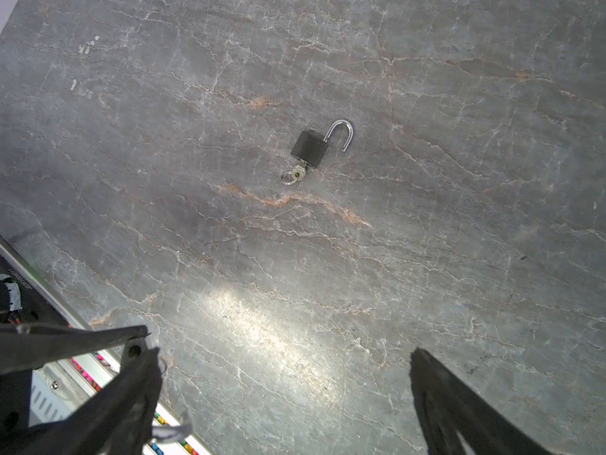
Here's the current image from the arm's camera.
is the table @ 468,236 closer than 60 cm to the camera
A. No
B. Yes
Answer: B.
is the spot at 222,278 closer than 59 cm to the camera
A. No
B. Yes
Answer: B.
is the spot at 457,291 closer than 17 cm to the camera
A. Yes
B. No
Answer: B.
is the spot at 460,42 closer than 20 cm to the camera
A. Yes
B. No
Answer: B.
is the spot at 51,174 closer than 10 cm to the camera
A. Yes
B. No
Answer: B.
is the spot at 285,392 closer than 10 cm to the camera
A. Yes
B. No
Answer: B.
